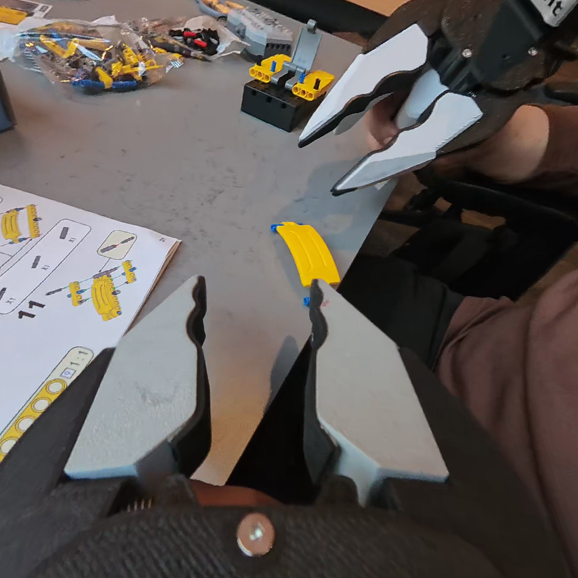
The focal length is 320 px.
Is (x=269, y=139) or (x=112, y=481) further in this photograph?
(x=269, y=139)

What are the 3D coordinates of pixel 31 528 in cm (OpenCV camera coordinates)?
(-4.3, 4.0, 4.7)

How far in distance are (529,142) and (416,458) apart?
14.24 inches

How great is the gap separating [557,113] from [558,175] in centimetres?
5.5

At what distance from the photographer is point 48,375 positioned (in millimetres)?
120

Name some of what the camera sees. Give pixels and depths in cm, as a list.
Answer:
- open instruction booklet (0,301): 13.6 cm
- grey table (166,160): 25.0 cm

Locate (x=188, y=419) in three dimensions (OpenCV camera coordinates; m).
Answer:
(-0.023, 0.030, 0.068)

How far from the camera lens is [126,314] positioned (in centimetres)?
15.2

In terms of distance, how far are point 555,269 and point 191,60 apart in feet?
5.407

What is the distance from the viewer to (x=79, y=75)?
10.73 inches

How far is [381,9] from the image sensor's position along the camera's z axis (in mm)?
598

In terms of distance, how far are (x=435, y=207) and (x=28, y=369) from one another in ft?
4.669

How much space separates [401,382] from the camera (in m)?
0.083

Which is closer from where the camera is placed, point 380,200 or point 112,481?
point 112,481

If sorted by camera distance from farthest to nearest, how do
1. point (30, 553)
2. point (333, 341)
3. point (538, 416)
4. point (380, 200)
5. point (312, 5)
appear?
point (312, 5), point (380, 200), point (538, 416), point (333, 341), point (30, 553)

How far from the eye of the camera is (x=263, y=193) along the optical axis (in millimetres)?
256

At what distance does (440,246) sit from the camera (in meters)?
0.844

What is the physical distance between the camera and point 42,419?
2.54 inches
